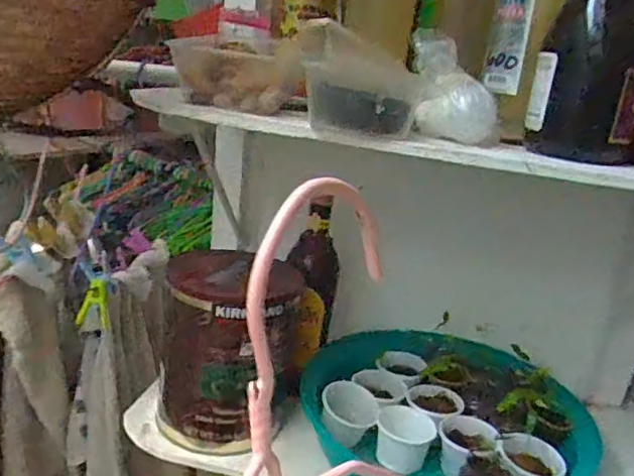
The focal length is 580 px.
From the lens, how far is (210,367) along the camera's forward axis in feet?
2.09

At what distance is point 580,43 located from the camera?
1.752 feet

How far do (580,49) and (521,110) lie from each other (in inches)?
2.98

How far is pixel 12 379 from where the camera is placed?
716 millimetres

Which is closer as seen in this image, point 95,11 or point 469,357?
point 95,11

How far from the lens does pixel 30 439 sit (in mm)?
759

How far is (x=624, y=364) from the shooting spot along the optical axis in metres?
0.94

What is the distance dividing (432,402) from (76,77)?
0.55 meters

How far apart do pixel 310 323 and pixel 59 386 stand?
33.4cm

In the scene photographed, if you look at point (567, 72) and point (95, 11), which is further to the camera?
point (567, 72)

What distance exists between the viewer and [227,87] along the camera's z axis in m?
0.55

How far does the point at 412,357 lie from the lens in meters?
0.83

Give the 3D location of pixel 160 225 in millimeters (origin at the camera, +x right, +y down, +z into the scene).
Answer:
(-236, -19, 890)

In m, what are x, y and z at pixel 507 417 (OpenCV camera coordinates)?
(0.228, 0.214, 0.685)

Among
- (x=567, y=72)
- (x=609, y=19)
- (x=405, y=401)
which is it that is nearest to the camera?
(x=609, y=19)

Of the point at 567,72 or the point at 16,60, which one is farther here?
the point at 567,72

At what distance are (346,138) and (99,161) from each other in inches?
18.82

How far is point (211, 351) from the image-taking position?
0.63m

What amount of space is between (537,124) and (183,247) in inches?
22.02

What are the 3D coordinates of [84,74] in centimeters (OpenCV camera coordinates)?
(-19.0, -13.4, 48.4)

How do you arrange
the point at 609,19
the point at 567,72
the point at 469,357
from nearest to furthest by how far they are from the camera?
the point at 609,19 → the point at 567,72 → the point at 469,357

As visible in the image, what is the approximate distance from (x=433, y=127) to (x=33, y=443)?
0.64 meters

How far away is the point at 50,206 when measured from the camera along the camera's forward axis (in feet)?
2.73
